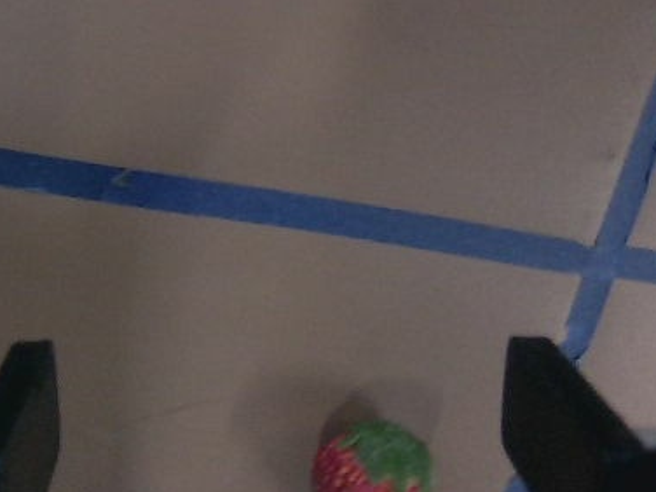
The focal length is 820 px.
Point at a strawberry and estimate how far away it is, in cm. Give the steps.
Pixel: (370, 477)
Edge pixels: (313, 484), (431, 484)
Size in the image = 431 − 313 = 118 px
Physical size ≈ 3.1 cm
Depth = focal length × physical size ÷ size in the image = 820 × 3.1 ÷ 118 = 21.5 cm
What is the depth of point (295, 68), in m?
0.20
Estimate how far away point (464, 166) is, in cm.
21.4
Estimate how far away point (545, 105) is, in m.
0.21
